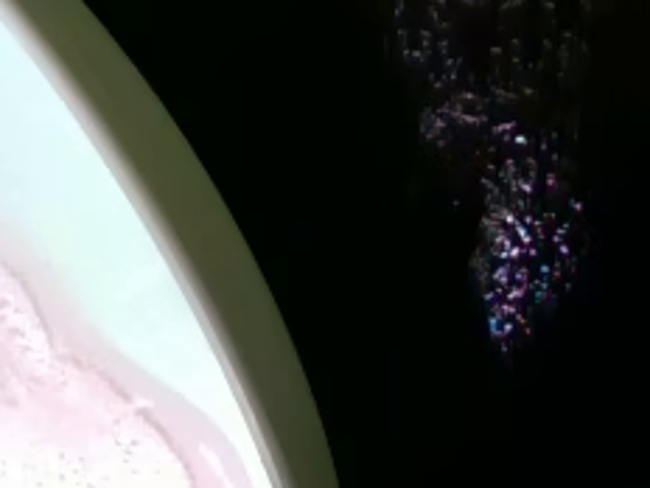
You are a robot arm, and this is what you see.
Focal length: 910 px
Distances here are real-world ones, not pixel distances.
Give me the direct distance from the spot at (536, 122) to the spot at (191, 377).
approximately 4.2cm
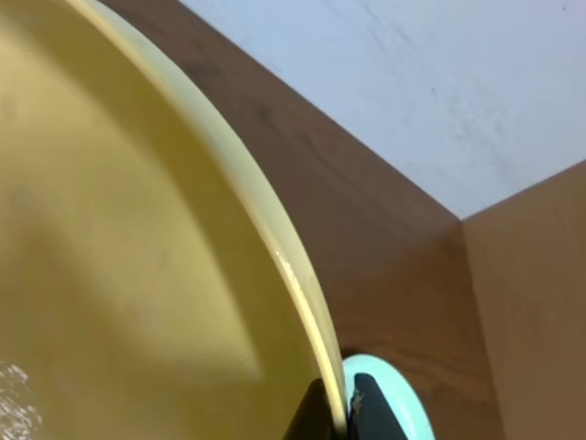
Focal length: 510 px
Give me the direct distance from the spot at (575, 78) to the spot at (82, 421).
approximately 78.2cm
